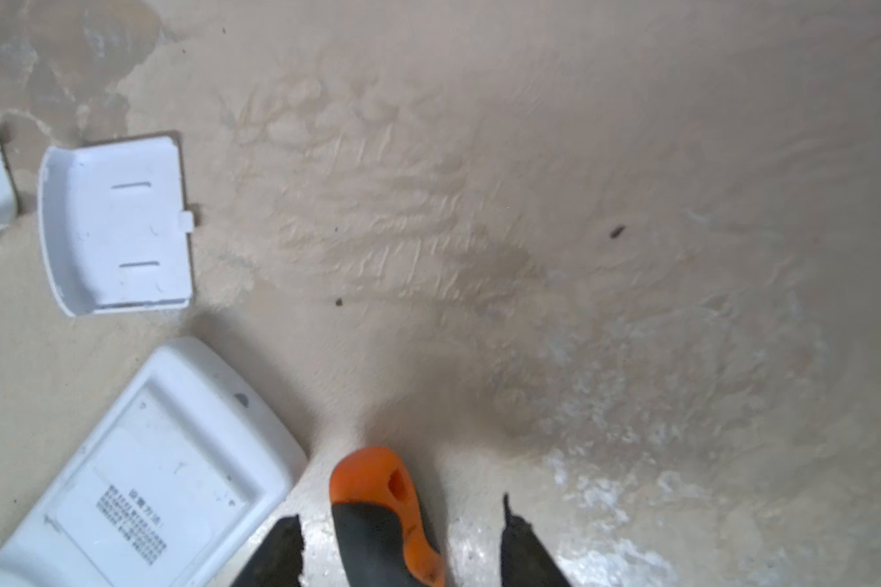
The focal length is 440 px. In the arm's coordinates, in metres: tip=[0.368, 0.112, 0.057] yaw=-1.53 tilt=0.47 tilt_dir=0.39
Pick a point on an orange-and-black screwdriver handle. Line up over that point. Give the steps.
Orange-and-black screwdriver handle: pixel (391, 557)
Spot straight below the gripper: (410, 497)
Error right in the picture ≈ -0.003 m
Error up in the picture ≈ -0.012 m
Picture right, in the arm's axes = (cos(yaw), sin(yaw)) = (cos(-1.53), sin(-1.53)) = (0.041, -0.999)
Picture up, in the arm's axes = (-sin(yaw), cos(yaw)) = (0.999, 0.041)
Move = error right × picture right + error up × picture up = -0.003 × (0.041, -0.999) + (-0.012) × (0.999, 0.041) = (-0.012, 0.003) m
Target = tip + move = (0.368, 0.112) + (-0.012, 0.003) = (0.356, 0.115) m
Length of the move = √((-0.012)² + 0.003²) = 0.012 m
Lined up before moving (within 0.02 m)? 0.012 < 0.02, so yes
